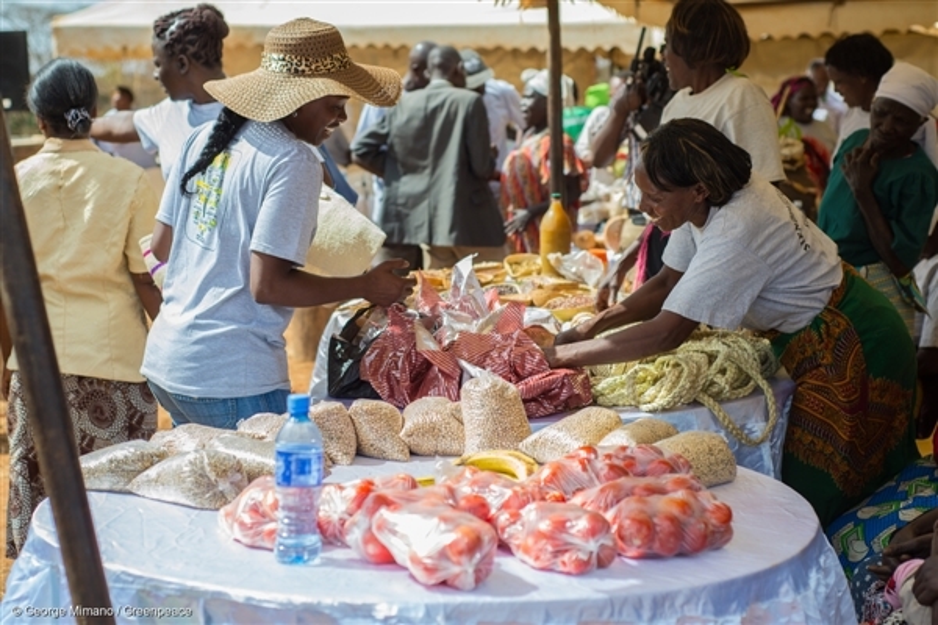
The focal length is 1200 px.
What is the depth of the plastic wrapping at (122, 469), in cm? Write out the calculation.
Edges: (83, 479), (166, 454)
True size ≈ 18.2 cm
Size in pixels = √((166 - 83)² + (479 - 454)²) = 87 px
Distance = focal length · true size / size in pixels = 1200 · 18.2 / 87 = 251.0 cm
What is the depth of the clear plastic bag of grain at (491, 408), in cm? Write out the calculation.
Edges: (486, 371), (486, 450)
True size ≈ 18.9 cm
Size in pixels = 450 - 371 = 79 px
Distance = focal length · true size / size in pixels = 1200 · 18.9 / 79 = 287.1 cm
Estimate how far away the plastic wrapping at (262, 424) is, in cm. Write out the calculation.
Edges: (237, 424), (281, 426)
True size ≈ 10.3 cm
Size in pixels = √((281 - 237)² + (426 - 424)²) = 44 px
Distance = focal length · true size / size in pixels = 1200 · 10.3 / 44 = 280.9 cm
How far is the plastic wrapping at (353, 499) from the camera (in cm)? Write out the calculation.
Edges: (323, 541), (410, 475)
True size ≈ 20.0 cm
Size in pixels = √((410 - 323)² + (541 - 475)²) = 109 px
Distance = focal length · true size / size in pixels = 1200 · 20.0 / 109 = 220.2 cm
